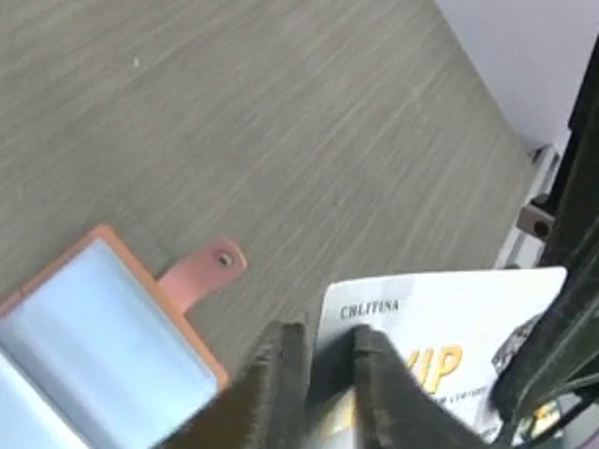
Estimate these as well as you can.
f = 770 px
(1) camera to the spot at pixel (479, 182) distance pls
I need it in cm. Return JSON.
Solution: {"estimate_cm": 67.1}
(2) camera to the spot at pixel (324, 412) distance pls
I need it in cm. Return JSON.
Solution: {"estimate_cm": 13.6}
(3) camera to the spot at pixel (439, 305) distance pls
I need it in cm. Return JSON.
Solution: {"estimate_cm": 15.6}
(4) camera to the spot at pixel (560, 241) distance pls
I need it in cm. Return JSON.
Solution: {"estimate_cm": 20.4}
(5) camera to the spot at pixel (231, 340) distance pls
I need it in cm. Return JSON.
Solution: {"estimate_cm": 41.6}
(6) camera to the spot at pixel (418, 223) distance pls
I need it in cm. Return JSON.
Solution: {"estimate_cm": 58.3}
